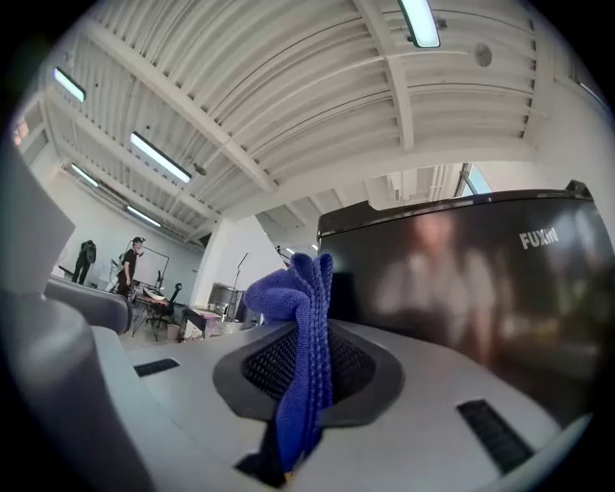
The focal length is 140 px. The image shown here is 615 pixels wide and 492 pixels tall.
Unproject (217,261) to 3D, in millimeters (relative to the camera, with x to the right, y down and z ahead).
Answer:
(-1970, 297, 2725)

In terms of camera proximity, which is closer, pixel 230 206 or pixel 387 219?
pixel 387 219

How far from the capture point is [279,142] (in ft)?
5.098

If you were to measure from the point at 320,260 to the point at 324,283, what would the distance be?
0.018 metres

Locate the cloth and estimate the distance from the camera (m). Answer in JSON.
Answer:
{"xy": [295, 299], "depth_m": 0.098}

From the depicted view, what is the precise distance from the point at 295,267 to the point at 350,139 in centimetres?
191.4

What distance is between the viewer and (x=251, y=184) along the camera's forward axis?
2.221m

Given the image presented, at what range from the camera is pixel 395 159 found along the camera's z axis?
4.392 feet

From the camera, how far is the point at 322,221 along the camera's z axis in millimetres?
159

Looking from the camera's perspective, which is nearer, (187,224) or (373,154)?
(373,154)

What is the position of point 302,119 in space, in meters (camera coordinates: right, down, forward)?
(-0.106, -1.398, 1.283)

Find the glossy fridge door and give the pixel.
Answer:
(461, 279)

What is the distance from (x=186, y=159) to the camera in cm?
169.4

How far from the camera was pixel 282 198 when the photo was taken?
2.135m

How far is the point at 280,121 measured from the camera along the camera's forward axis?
1.319m

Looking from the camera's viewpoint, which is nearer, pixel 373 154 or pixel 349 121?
pixel 349 121

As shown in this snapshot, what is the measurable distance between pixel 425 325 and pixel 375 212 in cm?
9.9

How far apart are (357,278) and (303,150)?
2.018 metres

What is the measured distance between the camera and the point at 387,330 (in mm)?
85
